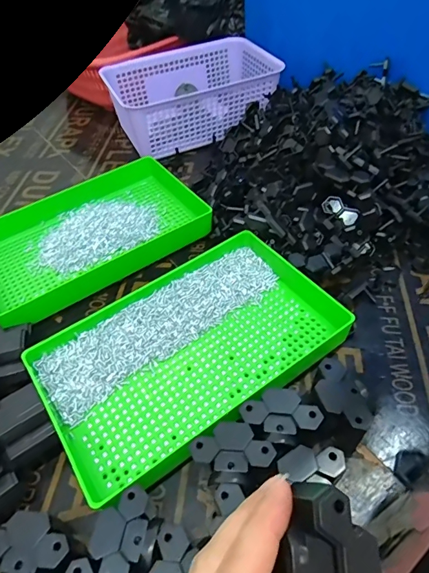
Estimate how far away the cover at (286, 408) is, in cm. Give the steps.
Edge pixels: (239, 412), (321, 412)
Physical size ≈ 5.9 cm
Apparent size = 321 − 239 = 82 px
Focal length ≈ 410 px
Distance from the camera = focal length × physical size / apparent size = 410 × 5.9 / 82 = 29.5 cm
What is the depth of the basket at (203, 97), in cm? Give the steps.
Edge pixels: (115, 111), (285, 64)
Physical size ≈ 26.5 cm
Apparent size = √((285 − 115)² + (111 − 64)²) = 176 px
Distance from the camera = focal length × physical size / apparent size = 410 × 26.5 / 176 = 61.7 cm
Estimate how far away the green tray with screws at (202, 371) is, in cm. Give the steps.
Edge pixels: (67, 458), (343, 306)
Physical size ≈ 27.5 cm
Apparent size = √((343 − 67)² + (458 − 306)²) = 315 px
Distance from the camera = focal length × physical size / apparent size = 410 × 27.5 / 315 = 35.8 cm
